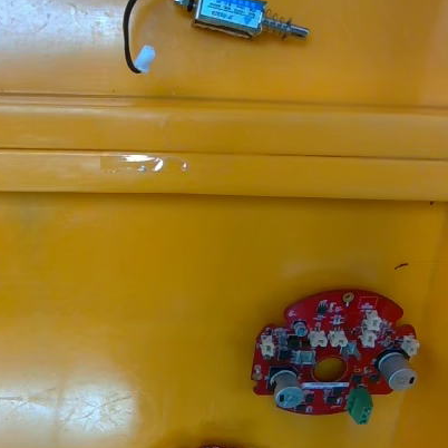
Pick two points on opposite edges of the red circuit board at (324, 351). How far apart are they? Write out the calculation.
Physical size ≈ 7.4 cm
Edge pixels: (254, 351), (385, 351)
Apparent size = 385 - 254 = 131 px
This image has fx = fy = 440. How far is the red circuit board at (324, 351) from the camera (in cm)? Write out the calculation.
Distance = focal length * physical size / apparent size = 440 * 7.4 / 131 = 24.9 cm
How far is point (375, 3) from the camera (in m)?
0.198
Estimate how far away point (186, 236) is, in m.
0.233
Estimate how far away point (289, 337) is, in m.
0.242
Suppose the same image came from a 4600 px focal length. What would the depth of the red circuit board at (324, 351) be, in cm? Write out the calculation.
Distance = focal length * physical size / apparent size = 4600 * 7.4 / 131 = 259.8 cm
